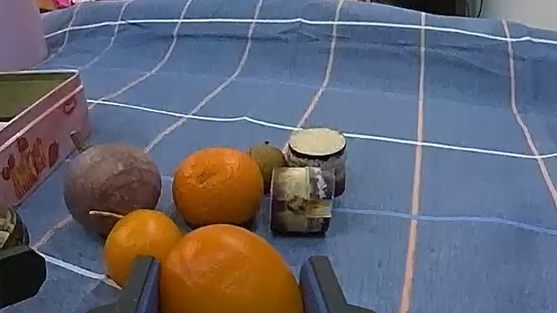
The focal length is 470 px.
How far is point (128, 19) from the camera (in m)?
0.56
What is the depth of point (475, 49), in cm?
39.6
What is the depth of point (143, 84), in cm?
45.2
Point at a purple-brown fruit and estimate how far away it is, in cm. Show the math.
Position in the image: (109, 181)
Opposite edges: (68, 208), (151, 160)
Size in the image = sqrt((151 - 68)^2 + (208 - 160)^2) = 96 px
Real size ≈ 4.8 cm
Distance from the camera = focal length * real size / size in the image = 470 * 4.8 / 96 = 23.5 cm
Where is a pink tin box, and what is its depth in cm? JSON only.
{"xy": [24, 119], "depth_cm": 27.3}
